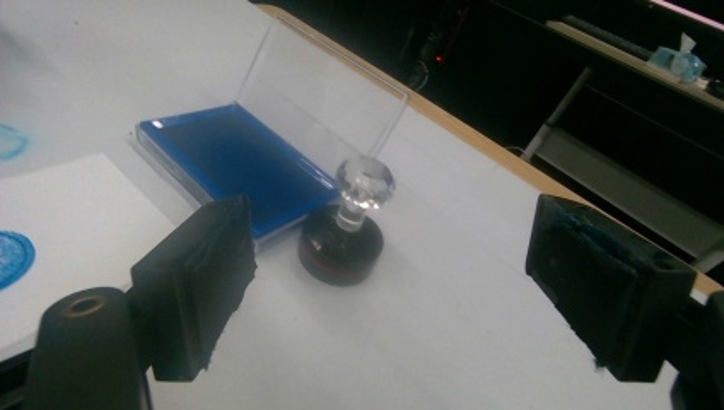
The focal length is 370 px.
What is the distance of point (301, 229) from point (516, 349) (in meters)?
0.158

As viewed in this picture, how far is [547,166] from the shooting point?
169.5 cm

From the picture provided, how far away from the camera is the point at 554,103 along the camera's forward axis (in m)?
1.558

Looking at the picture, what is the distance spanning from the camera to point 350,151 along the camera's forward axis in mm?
282

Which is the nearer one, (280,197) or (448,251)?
(280,197)

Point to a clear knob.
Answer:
(364, 183)

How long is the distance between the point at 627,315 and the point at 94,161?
0.292 m

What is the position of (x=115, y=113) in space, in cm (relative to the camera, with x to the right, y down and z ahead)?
(-19.2, -7.1, 28.8)

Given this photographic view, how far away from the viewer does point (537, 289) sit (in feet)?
0.943

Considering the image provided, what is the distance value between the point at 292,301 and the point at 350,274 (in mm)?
38

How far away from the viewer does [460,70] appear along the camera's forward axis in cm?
195.8

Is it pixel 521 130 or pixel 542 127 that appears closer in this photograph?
pixel 542 127

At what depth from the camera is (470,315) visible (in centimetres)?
24.7

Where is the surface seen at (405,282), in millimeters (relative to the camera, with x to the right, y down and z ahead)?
(30, 53, 251)

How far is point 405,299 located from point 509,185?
22.3cm

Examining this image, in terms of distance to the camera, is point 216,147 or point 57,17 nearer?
point 216,147

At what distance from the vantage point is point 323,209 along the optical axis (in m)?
0.247

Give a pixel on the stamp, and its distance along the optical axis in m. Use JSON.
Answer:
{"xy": [342, 245], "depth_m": 0.225}

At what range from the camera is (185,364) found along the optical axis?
0.065 metres
